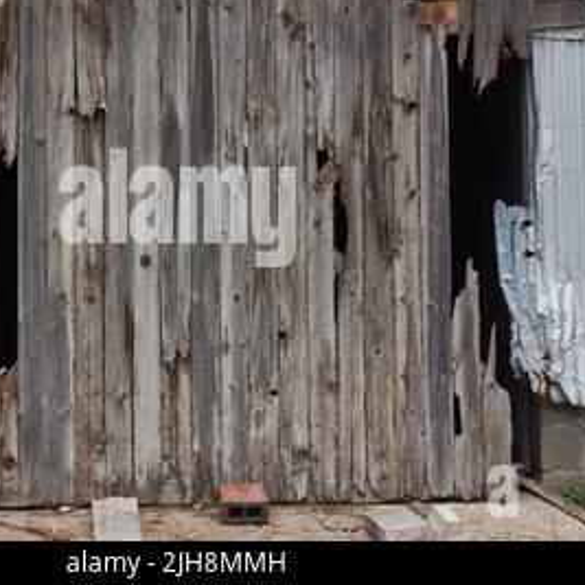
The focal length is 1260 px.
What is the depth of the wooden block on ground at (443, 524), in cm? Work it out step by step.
Edge pixels: (428, 522), (464, 522)
True size ~ 16.4 cm
Size in pixels = 464 - 428 = 36 px
Distance = focal length * true size / size in pixels = 1260 * 16.4 / 36 = 574.0 cm
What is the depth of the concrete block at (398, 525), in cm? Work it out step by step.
Edge pixels: (363, 523), (426, 523)
True size ~ 28.9 cm
Size in pixels = 426 - 363 = 63 px
Distance = focal length * true size / size in pixels = 1260 * 28.9 / 63 = 578.0 cm
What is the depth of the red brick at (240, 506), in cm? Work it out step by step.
Edge pixels: (218, 503), (268, 503)
True size ~ 24.0 cm
Size in pixels = 268 - 218 = 50 px
Distance = focal length * true size / size in pixels = 1260 * 24.0 / 50 = 604.8 cm
